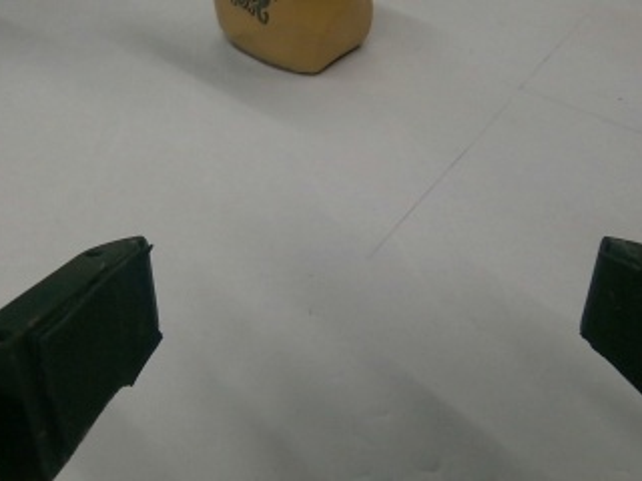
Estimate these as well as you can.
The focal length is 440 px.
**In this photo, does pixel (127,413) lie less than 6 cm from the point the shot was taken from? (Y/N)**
N

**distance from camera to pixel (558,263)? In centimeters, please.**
About 14.8 cm

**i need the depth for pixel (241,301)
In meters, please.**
About 0.142 m

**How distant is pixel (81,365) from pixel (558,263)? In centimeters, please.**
About 14.5 cm

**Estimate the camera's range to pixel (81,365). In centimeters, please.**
About 6.6 cm

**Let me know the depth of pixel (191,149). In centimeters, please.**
About 19.0 cm

